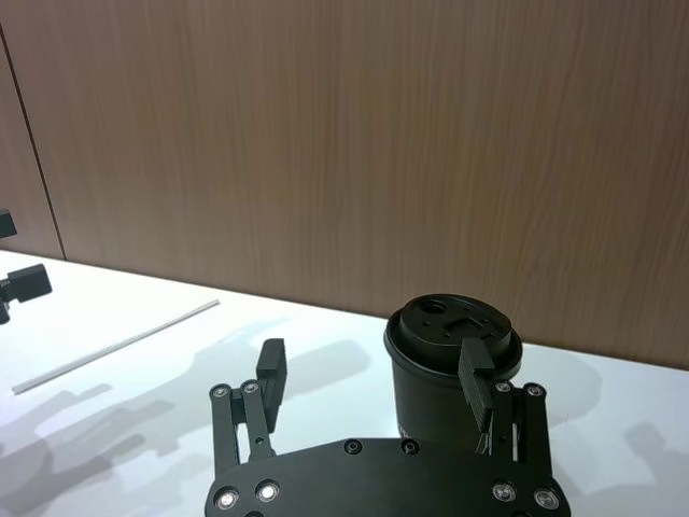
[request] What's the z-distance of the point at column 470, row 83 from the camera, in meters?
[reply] 0.368 m
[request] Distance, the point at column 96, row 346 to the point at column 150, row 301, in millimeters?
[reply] 95 mm
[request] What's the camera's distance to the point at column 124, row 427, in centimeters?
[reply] 33.6 cm
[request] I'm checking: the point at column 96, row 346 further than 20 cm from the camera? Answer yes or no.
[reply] yes
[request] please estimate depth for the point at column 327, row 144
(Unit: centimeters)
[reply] 43.3 cm
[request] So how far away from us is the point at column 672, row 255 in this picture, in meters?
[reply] 0.371 m
